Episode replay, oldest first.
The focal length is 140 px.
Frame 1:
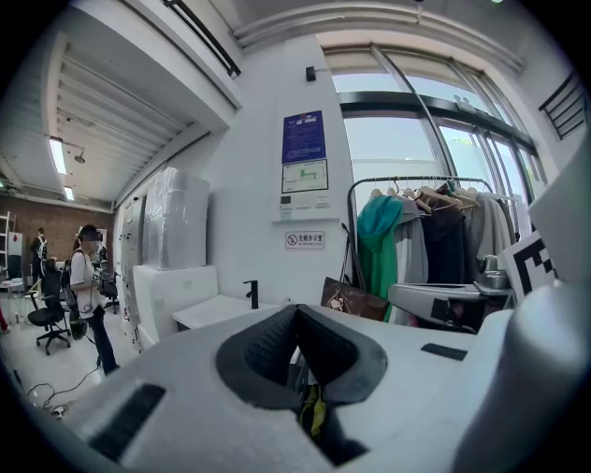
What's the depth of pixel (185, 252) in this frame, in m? 0.819 metres
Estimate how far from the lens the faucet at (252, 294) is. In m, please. 0.801 metres
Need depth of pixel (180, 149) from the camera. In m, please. 1.384 metres
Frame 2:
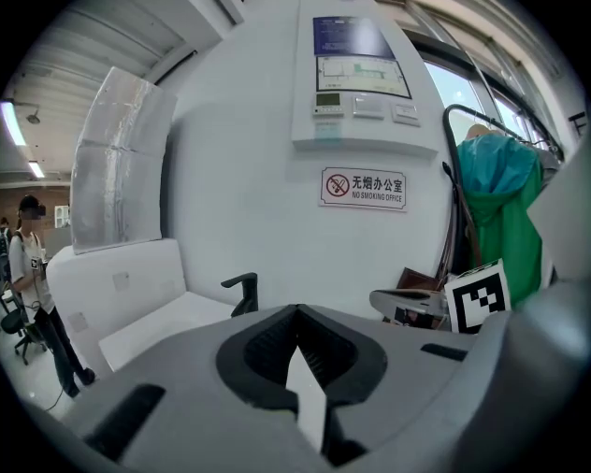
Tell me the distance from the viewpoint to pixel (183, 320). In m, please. 0.349 metres
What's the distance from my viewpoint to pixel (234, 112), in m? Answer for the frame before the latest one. 1.173 metres
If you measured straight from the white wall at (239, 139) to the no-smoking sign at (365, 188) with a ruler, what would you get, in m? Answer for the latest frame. 0.451 metres
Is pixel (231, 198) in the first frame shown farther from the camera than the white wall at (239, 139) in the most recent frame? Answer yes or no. Yes
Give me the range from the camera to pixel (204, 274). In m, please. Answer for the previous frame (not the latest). 0.889 metres
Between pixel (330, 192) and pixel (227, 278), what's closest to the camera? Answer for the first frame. Pixel (330, 192)
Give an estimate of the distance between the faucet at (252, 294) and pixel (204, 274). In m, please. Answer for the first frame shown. 0.412 metres
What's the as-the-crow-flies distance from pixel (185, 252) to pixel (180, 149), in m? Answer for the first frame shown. 1.604 metres
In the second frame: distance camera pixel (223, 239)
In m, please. 0.474 metres
